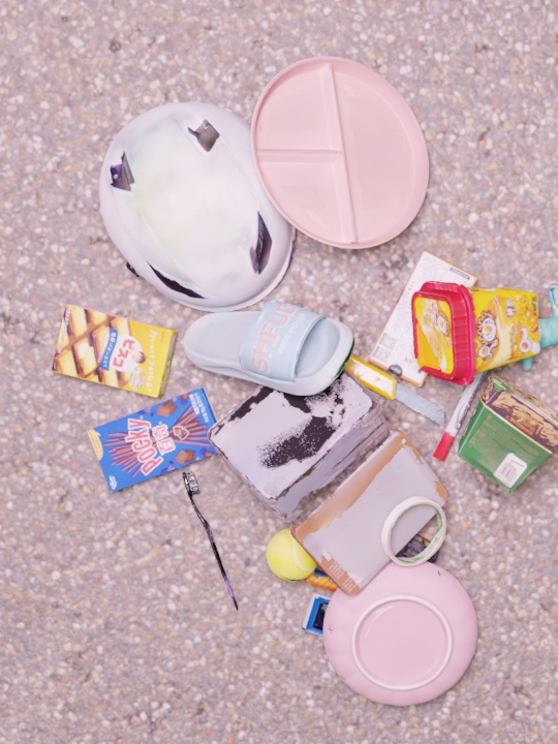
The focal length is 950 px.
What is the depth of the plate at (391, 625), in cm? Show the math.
Edges: (323, 633), (478, 633)
Actual size across the line of sight ≈ 19.0 cm
Apparent size = 478 - 323 = 155 px
Distance from the camera = focal length * actual size / apparent size = 950 * 19.0 / 155 = 116.5 cm
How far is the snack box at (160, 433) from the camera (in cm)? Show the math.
Edges: (98, 463), (216, 418)
Actual size across the line of sight ≈ 15.7 cm
Apparent size = sqrt((216 - 98)^2 + (463 - 418)^2) = 126 px
Distance from the camera = focal length * actual size / apparent size = 950 * 15.7 / 126 = 118.4 cm
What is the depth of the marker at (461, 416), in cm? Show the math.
Edges: (480, 373), (437, 460)
Actual size across the line of sight ≈ 12.1 cm
Apparent size = sqrt((480 - 437)^2 + (460 - 373)^2) = 97 px
Distance from the camera = focal length * actual size / apparent size = 950 * 12.1 / 97 = 118.5 cm
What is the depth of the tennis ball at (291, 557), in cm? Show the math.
Edges: (272, 536), (306, 578)
Actual size across the line of sight ≈ 6.7 cm
Apparent size = sqrt((306 - 272)^2 + (578 - 536)^2) = 54 px
Distance from the camera = focal length * actual size / apparent size = 950 * 6.7 / 54 = 117.9 cm
